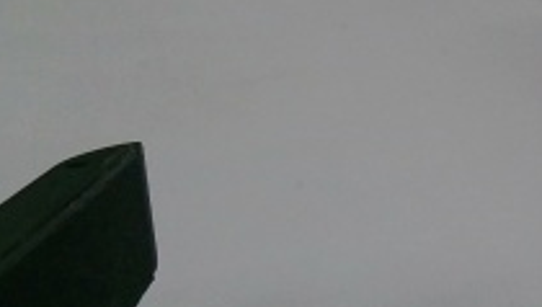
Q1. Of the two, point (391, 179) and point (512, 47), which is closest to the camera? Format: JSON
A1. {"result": "point (391, 179)"}

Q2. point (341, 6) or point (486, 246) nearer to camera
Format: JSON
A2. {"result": "point (486, 246)"}

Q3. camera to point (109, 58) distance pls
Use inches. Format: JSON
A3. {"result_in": 11.7}

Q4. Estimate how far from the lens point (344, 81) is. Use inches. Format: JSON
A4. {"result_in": 12.1}

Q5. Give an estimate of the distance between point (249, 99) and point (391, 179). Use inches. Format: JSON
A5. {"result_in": 3.2}

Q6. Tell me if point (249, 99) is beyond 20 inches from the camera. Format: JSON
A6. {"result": false}

